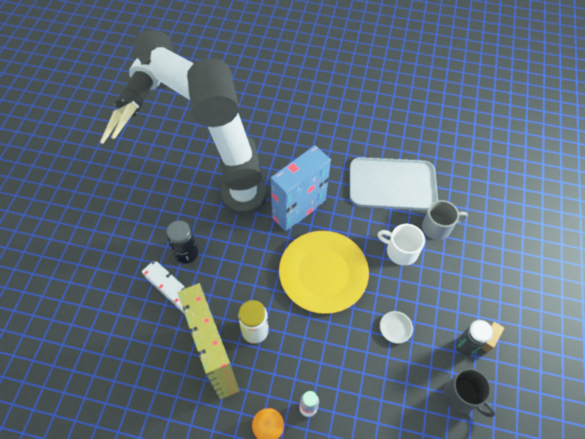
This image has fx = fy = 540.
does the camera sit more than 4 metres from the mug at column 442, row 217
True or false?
false
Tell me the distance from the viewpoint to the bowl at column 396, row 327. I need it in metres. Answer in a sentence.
Along the camera's viewing axis, the bowl at column 396, row 327 is 1.41 metres out.
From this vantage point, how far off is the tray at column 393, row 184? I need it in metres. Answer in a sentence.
The tray at column 393, row 184 sits 1.63 metres from the camera.
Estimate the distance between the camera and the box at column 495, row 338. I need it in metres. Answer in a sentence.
Seen from the camera, the box at column 495, row 338 lies at a depth of 1.35 metres.
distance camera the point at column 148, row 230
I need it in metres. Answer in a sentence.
The point at column 148, row 230 sits 1.54 metres from the camera.
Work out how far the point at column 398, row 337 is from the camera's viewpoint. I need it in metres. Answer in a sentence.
The camera depth at the point at column 398, row 337 is 1.39 metres.
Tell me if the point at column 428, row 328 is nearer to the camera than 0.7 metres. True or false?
false
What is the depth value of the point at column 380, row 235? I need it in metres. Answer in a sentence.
From the lens, the point at column 380, row 235 is about 1.49 metres away.
